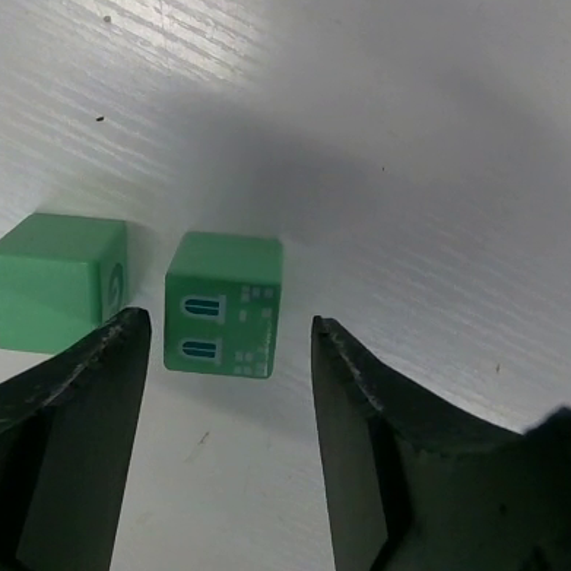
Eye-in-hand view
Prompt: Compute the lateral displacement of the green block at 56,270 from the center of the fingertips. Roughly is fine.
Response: 4 centimetres to the left

